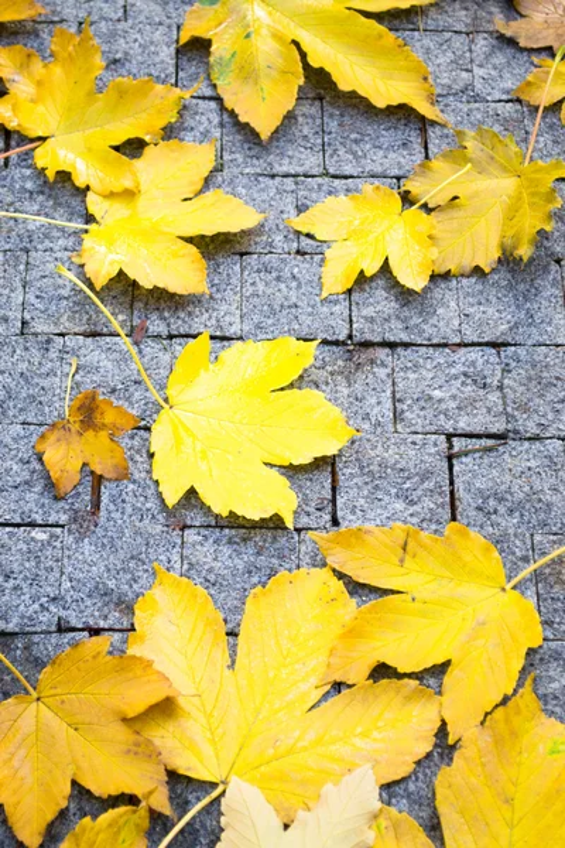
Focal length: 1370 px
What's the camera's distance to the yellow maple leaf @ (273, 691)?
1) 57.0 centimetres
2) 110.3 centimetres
2
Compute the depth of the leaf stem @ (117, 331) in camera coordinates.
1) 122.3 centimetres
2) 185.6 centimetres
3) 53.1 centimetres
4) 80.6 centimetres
1
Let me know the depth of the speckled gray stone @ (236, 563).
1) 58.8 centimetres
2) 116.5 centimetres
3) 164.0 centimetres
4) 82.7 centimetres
2
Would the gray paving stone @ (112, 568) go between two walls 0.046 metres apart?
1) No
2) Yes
1
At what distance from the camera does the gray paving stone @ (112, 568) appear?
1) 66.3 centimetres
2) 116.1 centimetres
2
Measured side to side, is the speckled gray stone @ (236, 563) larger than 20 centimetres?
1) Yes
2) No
2
